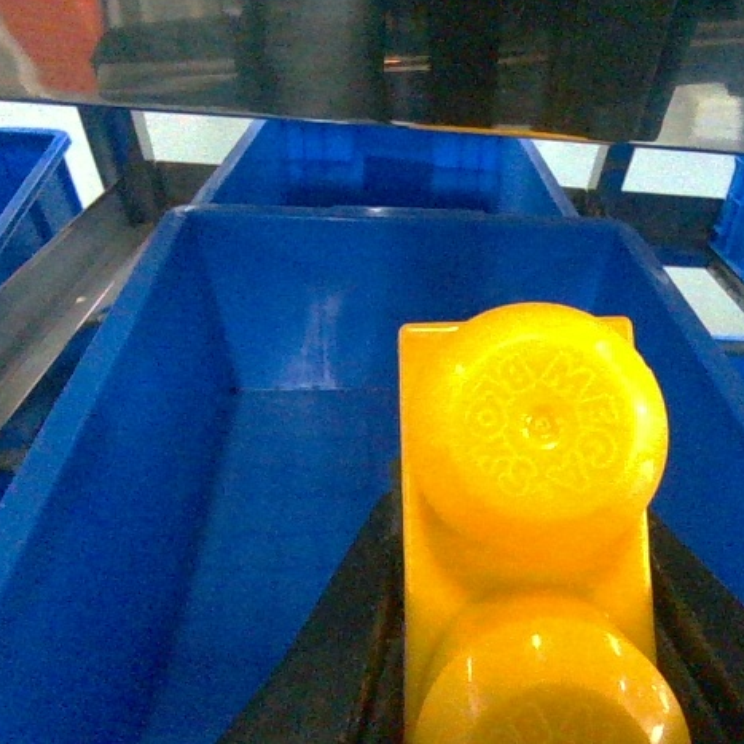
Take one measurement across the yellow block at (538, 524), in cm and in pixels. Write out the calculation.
True size ≈ 2.8 cm
Endpoints: (404, 526), (646, 523)
Size in pixels = √((646 − 404)² + (526 − 523)²) = 242 px
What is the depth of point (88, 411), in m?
0.30
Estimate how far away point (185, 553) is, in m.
0.43
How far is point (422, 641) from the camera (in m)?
0.07
